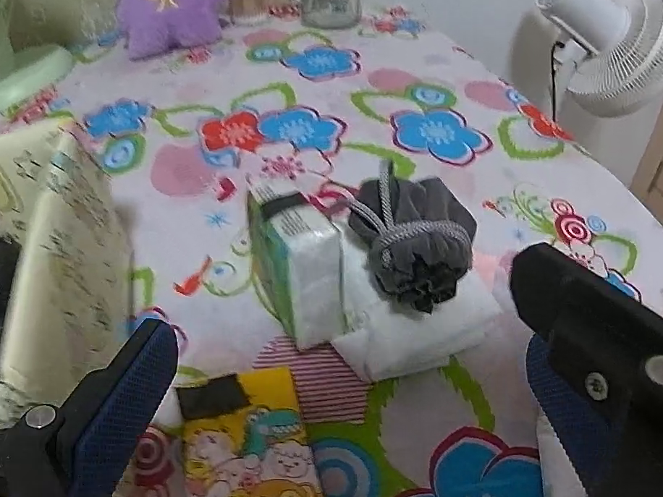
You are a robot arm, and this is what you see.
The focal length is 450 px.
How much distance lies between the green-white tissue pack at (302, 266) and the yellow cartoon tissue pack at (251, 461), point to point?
3.1 in

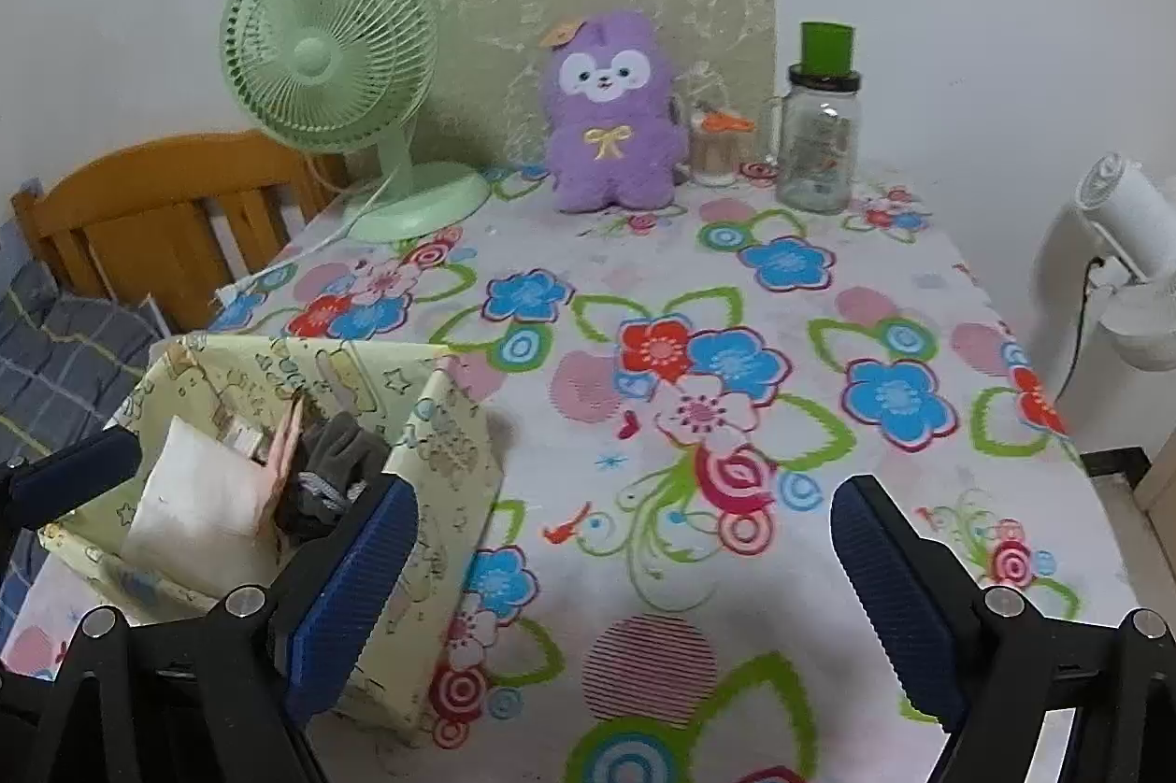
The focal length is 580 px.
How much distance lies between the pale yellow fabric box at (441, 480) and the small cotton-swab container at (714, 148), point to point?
18.4 in

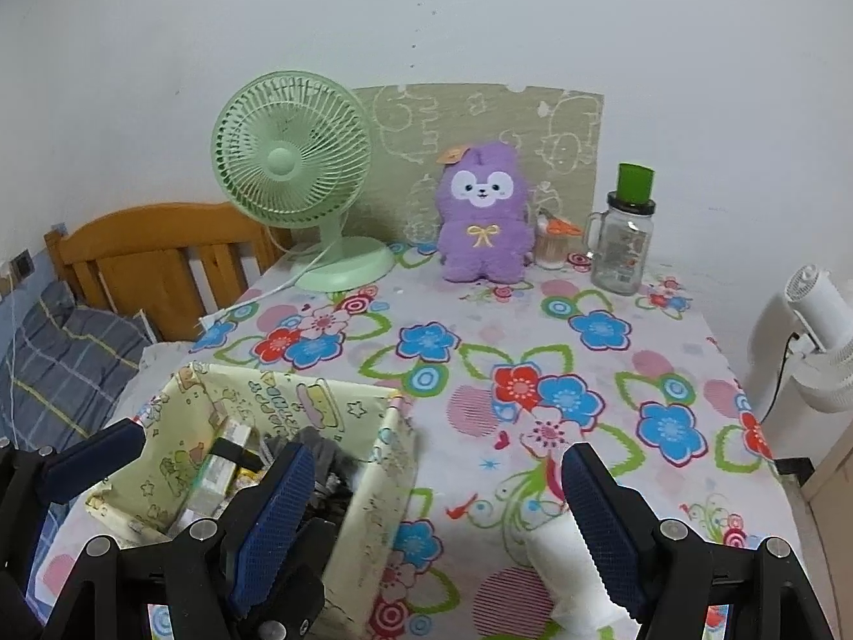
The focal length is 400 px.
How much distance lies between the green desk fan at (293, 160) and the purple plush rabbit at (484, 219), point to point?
10.7 in

